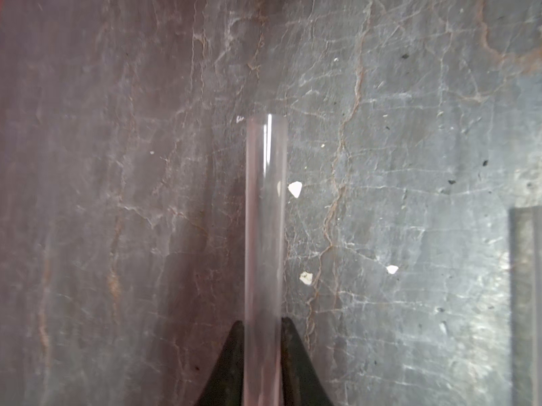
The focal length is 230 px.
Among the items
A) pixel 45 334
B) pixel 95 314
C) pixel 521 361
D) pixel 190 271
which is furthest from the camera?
pixel 45 334

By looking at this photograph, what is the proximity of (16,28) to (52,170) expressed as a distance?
0.671 feet

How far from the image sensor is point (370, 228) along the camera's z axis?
12.1 centimetres

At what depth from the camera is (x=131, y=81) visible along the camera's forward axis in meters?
0.194

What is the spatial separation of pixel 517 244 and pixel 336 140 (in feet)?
0.291

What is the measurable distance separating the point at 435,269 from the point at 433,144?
0.056m

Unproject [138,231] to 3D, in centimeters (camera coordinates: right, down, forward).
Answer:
(-10.6, 2.1, 18.1)

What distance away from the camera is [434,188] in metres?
0.113

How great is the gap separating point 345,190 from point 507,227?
69 mm

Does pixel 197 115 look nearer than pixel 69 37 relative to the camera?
Yes

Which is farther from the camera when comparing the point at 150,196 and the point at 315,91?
the point at 150,196

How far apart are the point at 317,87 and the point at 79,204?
230 millimetres

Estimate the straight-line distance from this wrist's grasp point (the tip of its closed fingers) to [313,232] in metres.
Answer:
0.057

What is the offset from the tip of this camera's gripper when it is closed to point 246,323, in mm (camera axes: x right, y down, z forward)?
(-8, -1, 5)

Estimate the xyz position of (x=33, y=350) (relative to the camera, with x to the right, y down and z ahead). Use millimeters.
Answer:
(-239, 139, 223)

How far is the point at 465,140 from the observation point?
4.31 inches

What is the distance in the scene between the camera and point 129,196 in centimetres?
18.7

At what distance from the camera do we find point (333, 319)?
0.125 metres

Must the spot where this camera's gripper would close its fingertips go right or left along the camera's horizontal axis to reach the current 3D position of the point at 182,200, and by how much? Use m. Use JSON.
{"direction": "left", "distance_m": 0.063}

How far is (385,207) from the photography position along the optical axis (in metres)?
0.119

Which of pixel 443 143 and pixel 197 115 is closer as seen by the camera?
pixel 443 143

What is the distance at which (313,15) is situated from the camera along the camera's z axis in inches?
5.51

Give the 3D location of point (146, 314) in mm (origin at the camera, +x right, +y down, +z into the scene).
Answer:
(-96, 80, 172)

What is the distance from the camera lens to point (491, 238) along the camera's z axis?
4.10 inches

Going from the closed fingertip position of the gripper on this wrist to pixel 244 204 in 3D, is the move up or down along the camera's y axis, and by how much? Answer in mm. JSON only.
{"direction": "up", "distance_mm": 49}

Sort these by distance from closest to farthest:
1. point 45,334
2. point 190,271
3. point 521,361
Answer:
point 521,361, point 190,271, point 45,334
